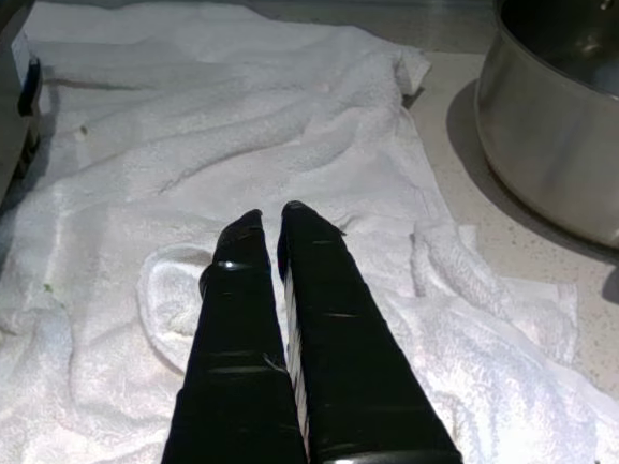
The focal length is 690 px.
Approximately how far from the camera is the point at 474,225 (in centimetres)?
43.4

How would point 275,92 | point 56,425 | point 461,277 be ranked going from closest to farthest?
point 56,425
point 461,277
point 275,92

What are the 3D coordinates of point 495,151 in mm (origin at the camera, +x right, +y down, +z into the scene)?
(115, -50, 457)

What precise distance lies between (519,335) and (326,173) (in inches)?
6.55

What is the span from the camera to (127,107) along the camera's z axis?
505 mm

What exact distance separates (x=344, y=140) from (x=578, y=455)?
0.26 meters

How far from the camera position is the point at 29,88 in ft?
1.37

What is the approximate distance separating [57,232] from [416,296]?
0.698 ft

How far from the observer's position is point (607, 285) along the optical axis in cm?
41.8

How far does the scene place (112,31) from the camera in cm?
58.8

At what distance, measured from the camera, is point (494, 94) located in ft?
1.47

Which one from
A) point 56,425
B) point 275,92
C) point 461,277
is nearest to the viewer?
point 56,425

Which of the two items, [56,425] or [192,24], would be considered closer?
[56,425]

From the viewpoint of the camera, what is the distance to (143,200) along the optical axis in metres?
0.43

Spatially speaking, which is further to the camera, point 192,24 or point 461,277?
point 192,24

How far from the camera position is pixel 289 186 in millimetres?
453

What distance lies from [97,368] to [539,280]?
25.3cm

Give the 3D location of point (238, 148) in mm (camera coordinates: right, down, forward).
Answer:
(-50, -57, 475)

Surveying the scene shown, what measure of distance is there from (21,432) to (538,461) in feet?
0.76

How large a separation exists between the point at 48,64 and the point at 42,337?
291mm

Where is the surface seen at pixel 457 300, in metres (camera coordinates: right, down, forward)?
(0.077, 0.037, 0.377)

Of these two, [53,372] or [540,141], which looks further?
[540,141]

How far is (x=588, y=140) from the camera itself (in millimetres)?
393
